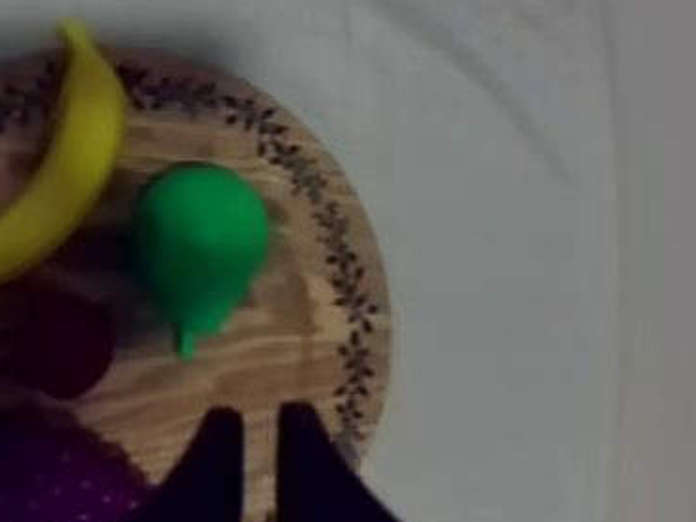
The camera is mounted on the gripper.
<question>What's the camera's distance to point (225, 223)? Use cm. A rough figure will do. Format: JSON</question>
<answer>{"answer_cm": 34}</answer>
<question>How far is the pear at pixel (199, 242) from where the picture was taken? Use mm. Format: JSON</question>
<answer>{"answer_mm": 332}</answer>
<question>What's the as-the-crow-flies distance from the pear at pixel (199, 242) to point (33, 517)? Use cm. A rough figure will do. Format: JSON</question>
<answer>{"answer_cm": 15}</answer>
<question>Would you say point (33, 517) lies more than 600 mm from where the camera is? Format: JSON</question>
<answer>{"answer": false}</answer>
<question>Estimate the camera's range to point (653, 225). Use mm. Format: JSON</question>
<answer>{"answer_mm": 503}</answer>
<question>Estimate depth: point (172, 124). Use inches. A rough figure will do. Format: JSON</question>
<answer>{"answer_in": 14}</answer>
